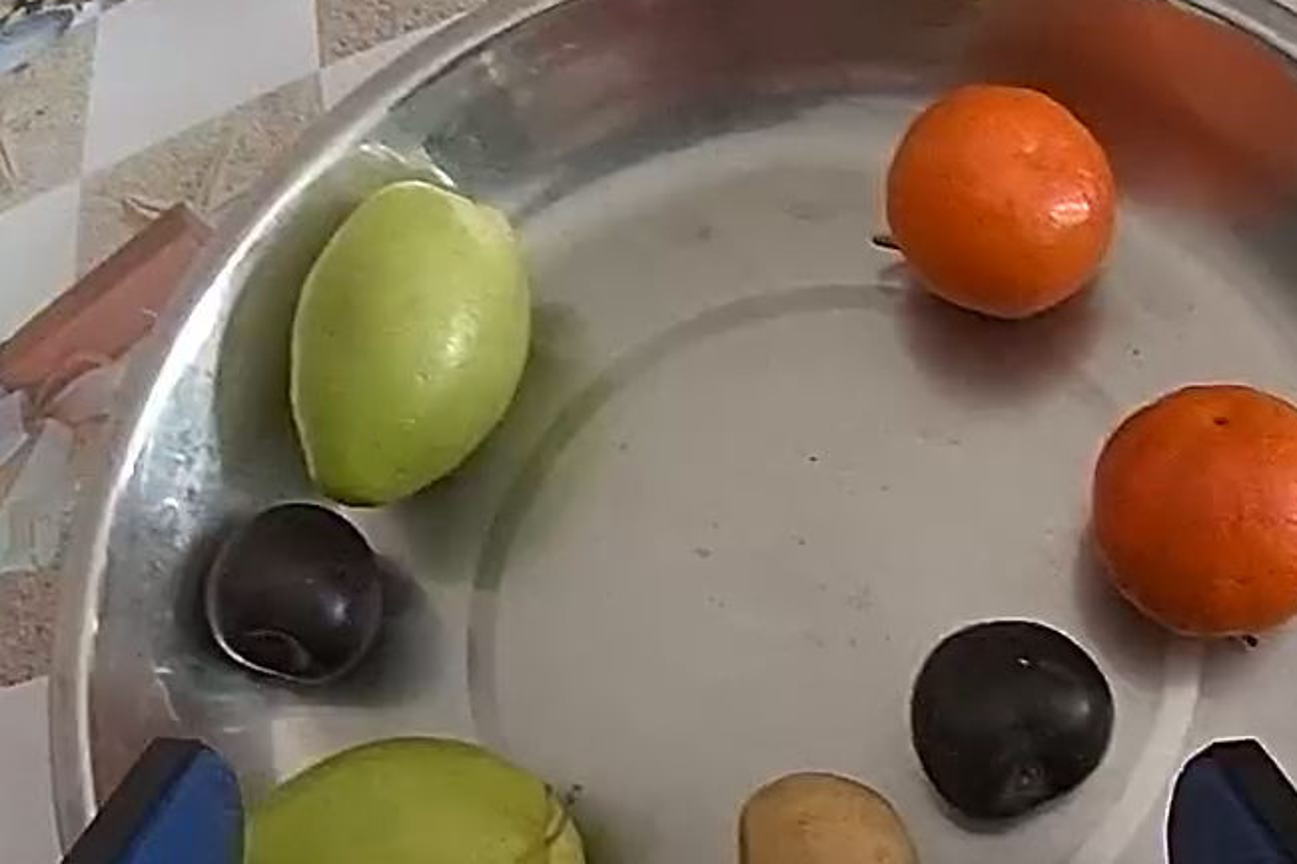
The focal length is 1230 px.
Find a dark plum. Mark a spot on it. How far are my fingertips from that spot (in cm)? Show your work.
Where the fingertips would meet: at (707, 753), depth ≈ 12.9 cm
Dark plum: at (1006, 697), depth ≈ 14.9 cm
Forward = object depth - fingertip depth = 14.9 - 12.9 = 2.0 cm
Right of the fingertips ≈ 3.8 cm
Down from the fingertips ≈ -0.1 cm
Total distance = √(forward² + right² + down²) = √(2.0² + 3.8² + (-0.1)²) = 4.3 cm
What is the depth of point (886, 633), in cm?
17.8
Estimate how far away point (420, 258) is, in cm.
18.5
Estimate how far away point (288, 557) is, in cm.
18.2
